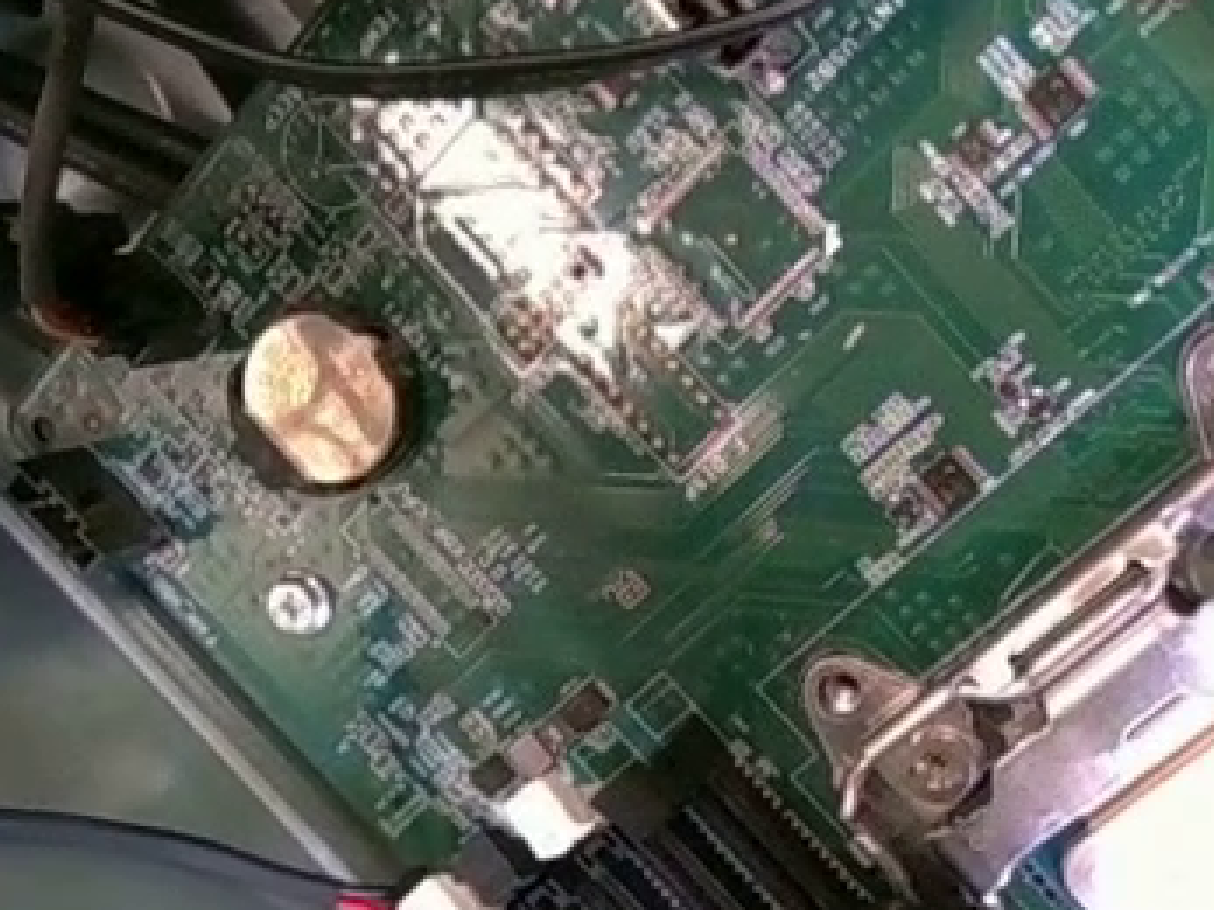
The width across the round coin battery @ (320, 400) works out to 0.9 inches.
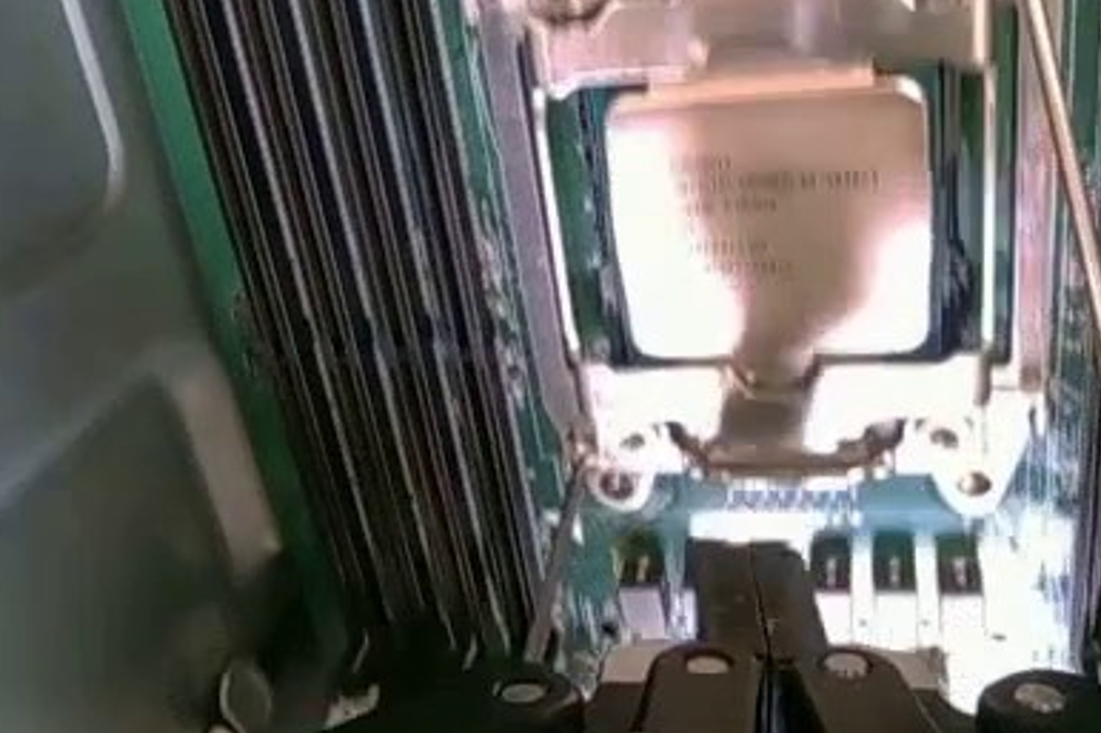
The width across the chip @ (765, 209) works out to 1.7 inches.
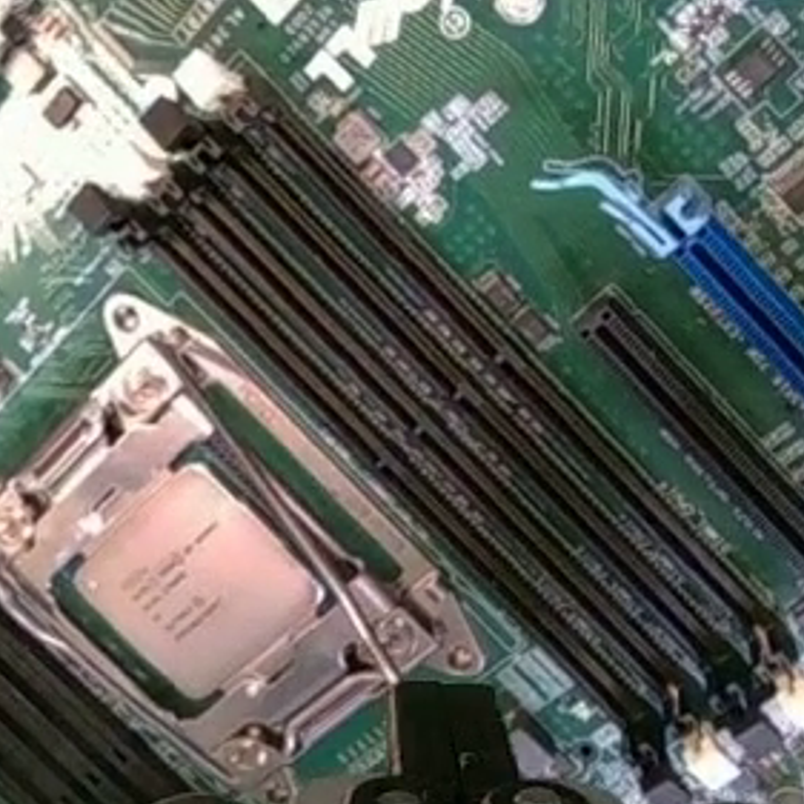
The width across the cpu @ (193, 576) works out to 1.6 inches.
